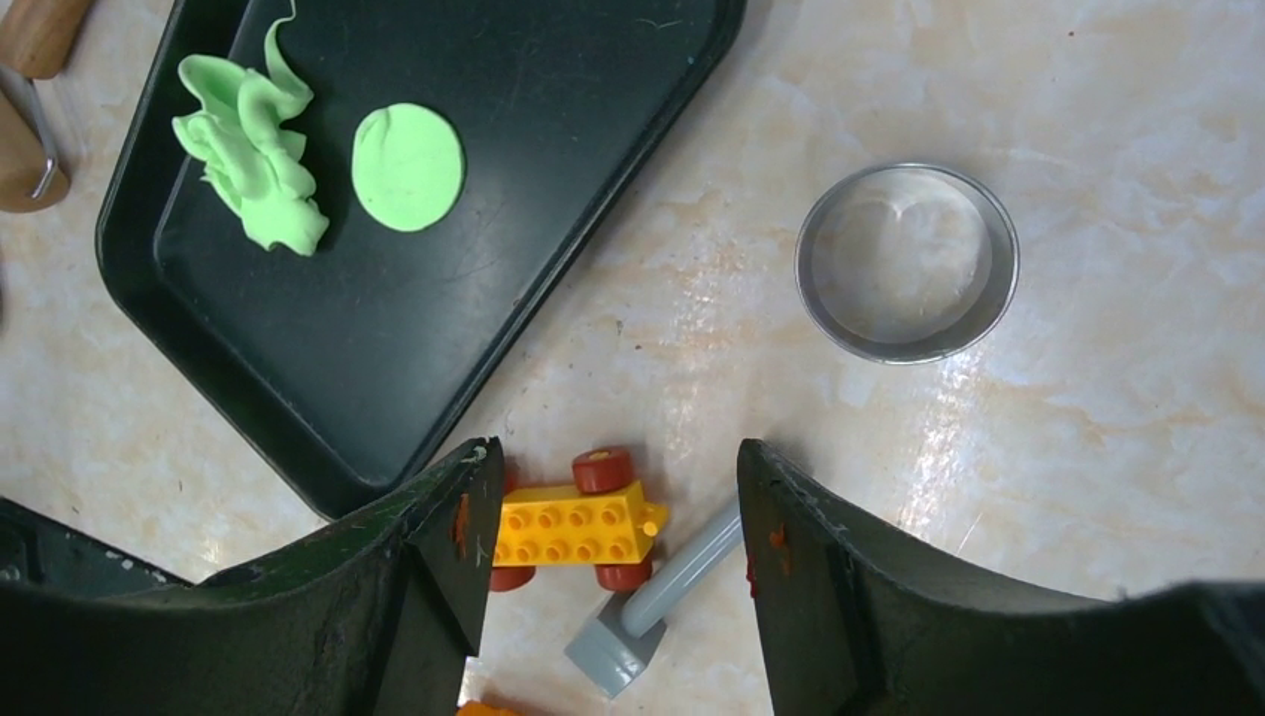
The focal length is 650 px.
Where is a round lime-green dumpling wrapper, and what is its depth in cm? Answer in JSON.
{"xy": [406, 149], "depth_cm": 30.7}
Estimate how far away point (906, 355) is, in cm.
23.3
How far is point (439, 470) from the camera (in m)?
0.118
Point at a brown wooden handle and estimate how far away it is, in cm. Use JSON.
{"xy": [54, 30], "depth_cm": 35.3}
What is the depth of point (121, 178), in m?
0.349
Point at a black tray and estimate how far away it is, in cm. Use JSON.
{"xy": [340, 346], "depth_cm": 35.2}
